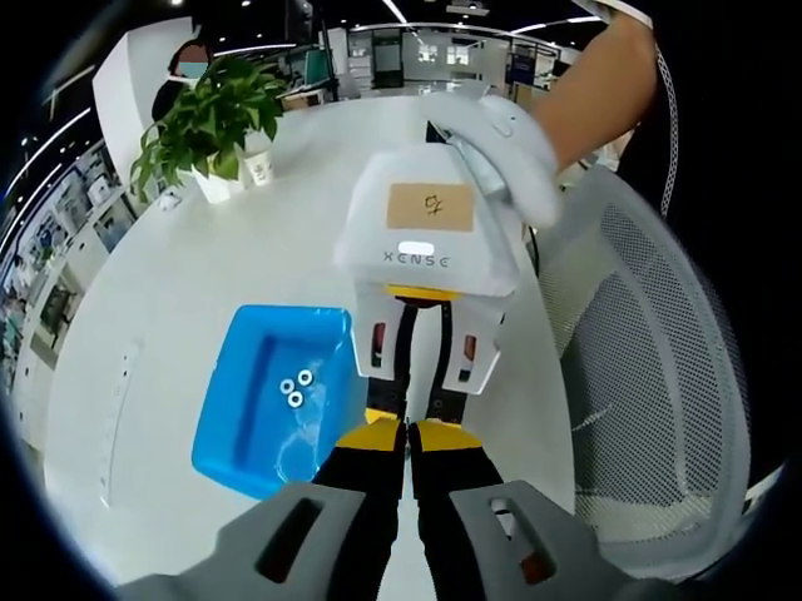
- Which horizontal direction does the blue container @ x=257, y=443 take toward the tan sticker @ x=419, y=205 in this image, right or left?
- right
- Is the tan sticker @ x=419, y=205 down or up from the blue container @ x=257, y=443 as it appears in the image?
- up
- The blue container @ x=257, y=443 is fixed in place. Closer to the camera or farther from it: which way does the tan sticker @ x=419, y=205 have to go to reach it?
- farther
